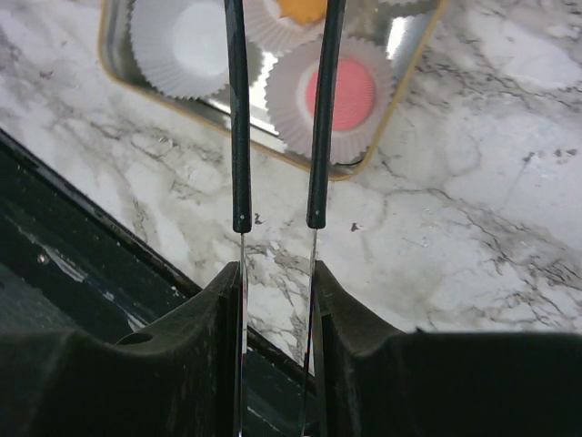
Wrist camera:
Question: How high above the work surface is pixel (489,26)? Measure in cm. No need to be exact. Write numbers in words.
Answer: Zero centimetres.

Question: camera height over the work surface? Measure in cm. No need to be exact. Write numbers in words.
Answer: Twenty-six centimetres.

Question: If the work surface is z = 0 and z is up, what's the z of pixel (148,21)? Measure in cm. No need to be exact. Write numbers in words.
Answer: Two centimetres.

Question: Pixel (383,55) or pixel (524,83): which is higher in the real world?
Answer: Pixel (383,55).

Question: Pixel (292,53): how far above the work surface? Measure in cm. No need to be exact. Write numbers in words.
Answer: Three centimetres.

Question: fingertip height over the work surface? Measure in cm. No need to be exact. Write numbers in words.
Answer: Thirteen centimetres.

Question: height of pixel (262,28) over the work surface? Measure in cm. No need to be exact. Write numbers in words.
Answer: Two centimetres.

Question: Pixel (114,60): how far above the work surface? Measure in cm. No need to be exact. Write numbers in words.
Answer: Four centimetres.

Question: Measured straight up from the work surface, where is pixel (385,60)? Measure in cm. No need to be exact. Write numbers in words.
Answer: Three centimetres.

